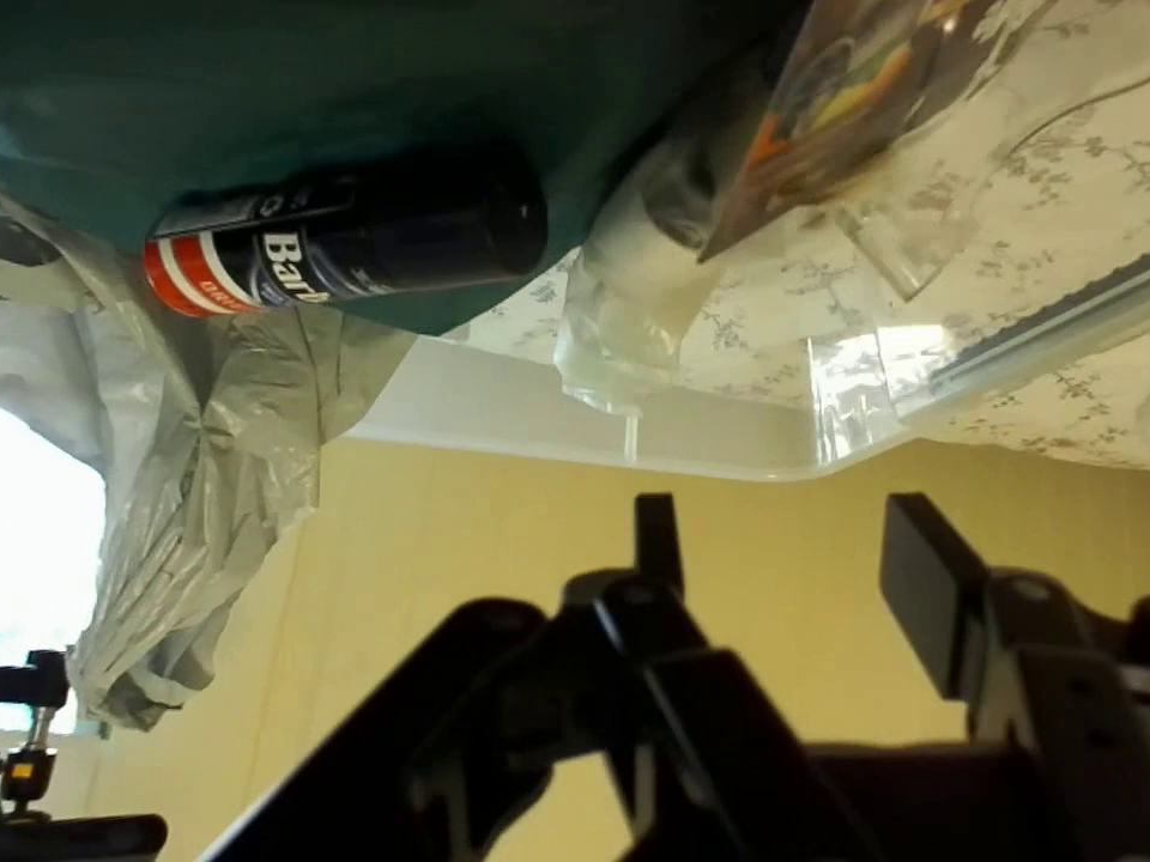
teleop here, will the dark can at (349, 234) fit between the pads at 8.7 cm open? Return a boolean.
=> true
